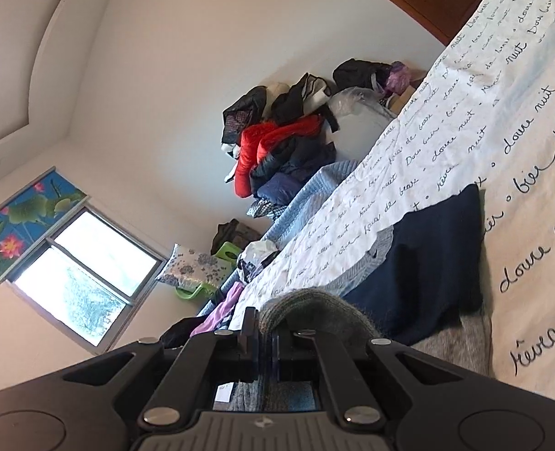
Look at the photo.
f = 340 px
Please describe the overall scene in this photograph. The photograph shows a tilted view of a room, with grey and dark navy fabric lying on a white surface covered in cursive writing. Assorted clothes, including a bright red item, are piled against a pale wall, and a window stands at the left beneath a colourful floral panel. The black parts of a gripper extend across the bottom of the view, close to the grey fabric.
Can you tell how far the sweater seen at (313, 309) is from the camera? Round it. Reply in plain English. The sweater seen at (313, 309) is at a depth of 13 cm.
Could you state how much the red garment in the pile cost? The price of the red garment cannot be determined from the photograph.
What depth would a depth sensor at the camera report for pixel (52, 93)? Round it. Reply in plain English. Looking through the camera, pixel (52, 93) is about 247 cm away.
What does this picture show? The picture shows a black gripper at a piece of grey and navy fabric on bedding printed with cursive words, with a heap of clothes and a window in the background.
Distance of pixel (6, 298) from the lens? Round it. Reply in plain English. Pixel (6, 298) is at a depth of 185 cm.
